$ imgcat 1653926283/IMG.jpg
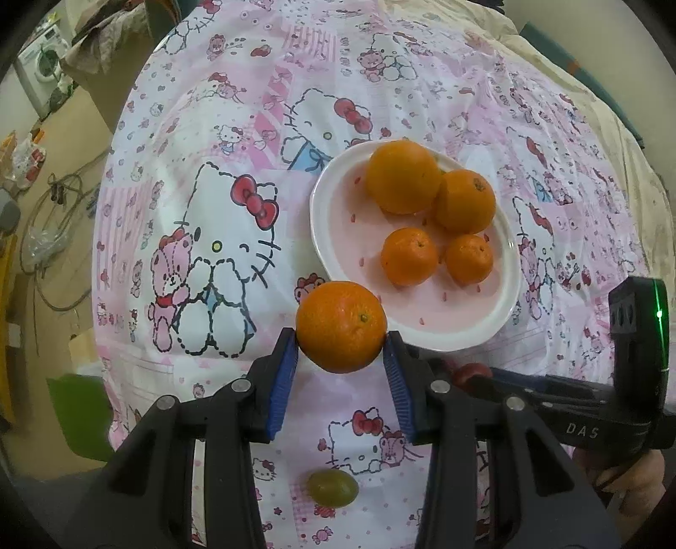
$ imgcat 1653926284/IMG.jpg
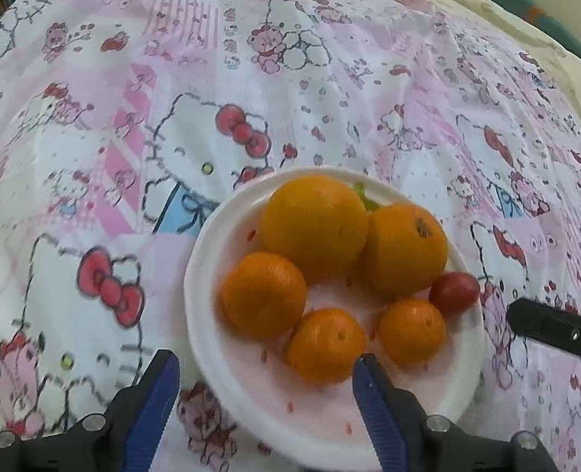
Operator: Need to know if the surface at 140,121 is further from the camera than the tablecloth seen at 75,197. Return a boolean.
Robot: True
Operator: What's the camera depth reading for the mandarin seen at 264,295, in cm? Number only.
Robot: 16.0
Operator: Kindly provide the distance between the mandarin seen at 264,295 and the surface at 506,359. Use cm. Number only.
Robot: 20.4
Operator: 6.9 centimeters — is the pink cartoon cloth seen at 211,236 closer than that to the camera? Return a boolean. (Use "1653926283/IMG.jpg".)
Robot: False
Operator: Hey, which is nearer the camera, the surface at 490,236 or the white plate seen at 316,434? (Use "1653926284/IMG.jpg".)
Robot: white plate seen at 316,434
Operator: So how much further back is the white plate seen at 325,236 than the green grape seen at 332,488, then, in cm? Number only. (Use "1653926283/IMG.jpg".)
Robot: 6.2
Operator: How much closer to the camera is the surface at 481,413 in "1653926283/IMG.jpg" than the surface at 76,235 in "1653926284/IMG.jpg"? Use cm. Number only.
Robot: 9.2
